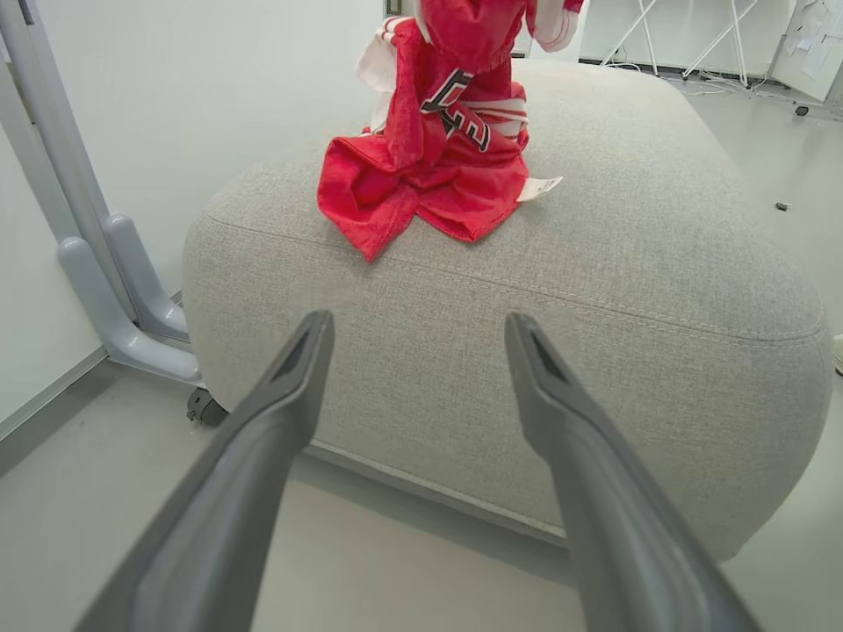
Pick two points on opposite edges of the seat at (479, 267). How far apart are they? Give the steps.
Physical span ≈ 48.2 cm
Edge pixels: (234, 179), (831, 393)
Apparent span = √((831 − 234)² + (393 − 179)²) = 634 px
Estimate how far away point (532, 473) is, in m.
0.324
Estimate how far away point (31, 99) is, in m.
0.433
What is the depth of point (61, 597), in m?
0.390
